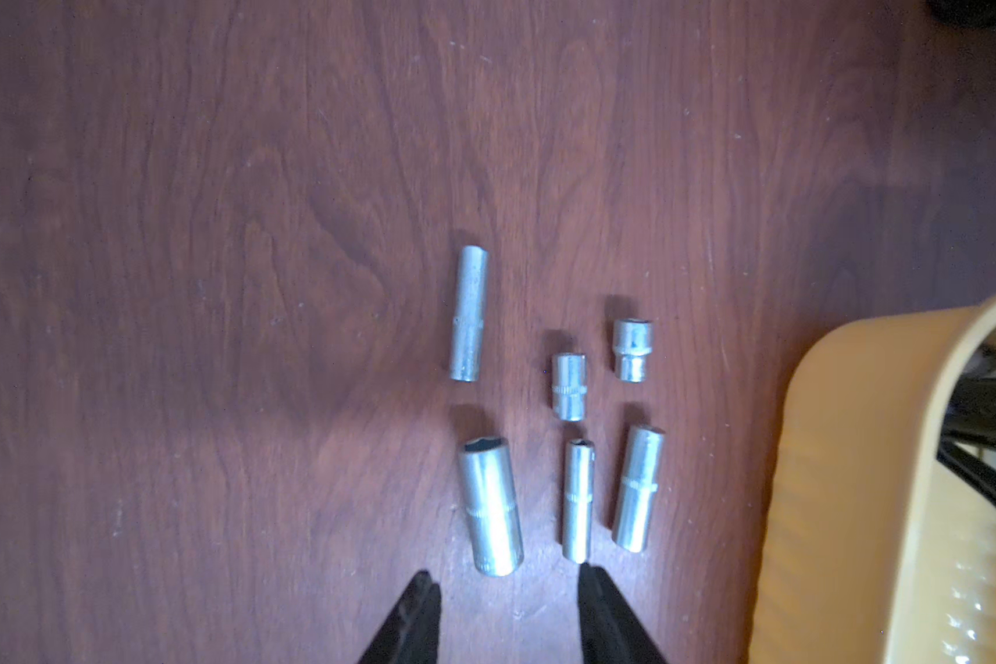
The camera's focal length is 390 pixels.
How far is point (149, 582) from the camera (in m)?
0.144
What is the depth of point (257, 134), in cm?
13.9
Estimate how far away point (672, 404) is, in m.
0.176
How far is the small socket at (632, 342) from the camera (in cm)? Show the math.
Physical size ≈ 2.4 cm
Opposite edges: (632, 318), (632, 382)
Apparent size = 382 - 318 = 64 px
Depth = focal length · physical size / apparent size = 390 · 2.4 / 64 = 14.6 cm
